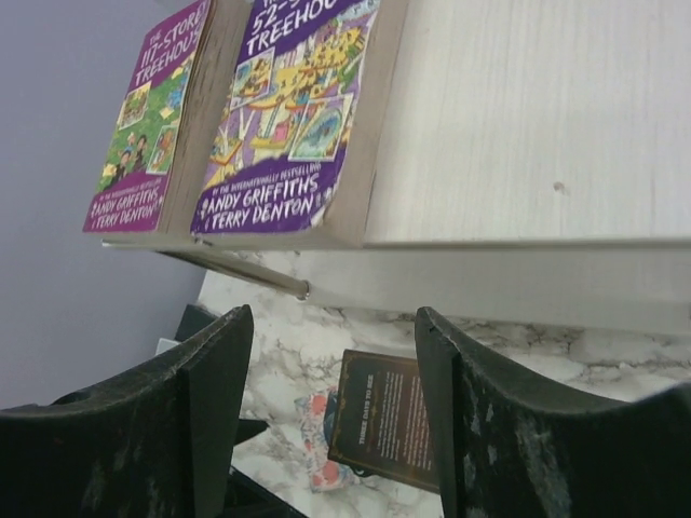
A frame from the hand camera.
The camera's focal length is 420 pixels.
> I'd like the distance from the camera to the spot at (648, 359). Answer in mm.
426 millimeters
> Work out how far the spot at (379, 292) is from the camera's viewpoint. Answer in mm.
550 millimeters
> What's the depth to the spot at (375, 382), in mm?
551 millimeters
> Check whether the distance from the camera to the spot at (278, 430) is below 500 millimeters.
nope
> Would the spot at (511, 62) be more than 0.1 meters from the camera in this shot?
yep
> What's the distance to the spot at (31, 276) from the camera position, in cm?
66.6 centimeters
